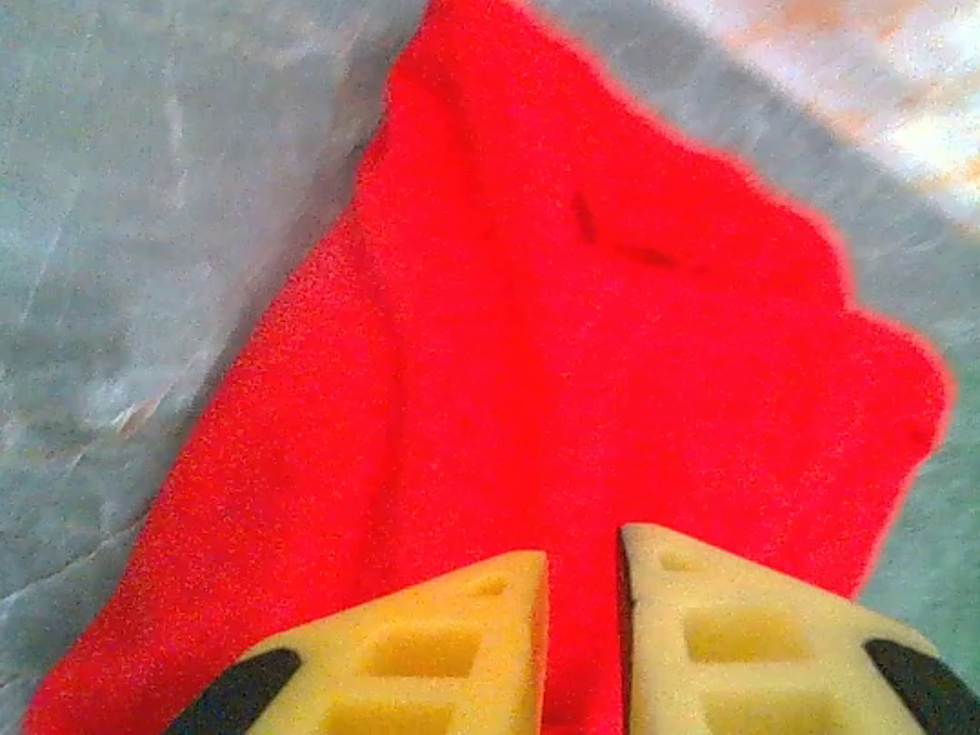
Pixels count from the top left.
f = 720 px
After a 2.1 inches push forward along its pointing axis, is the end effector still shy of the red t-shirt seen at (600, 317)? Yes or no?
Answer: Yes
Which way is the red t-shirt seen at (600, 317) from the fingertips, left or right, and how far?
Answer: Right: 0.2 inches
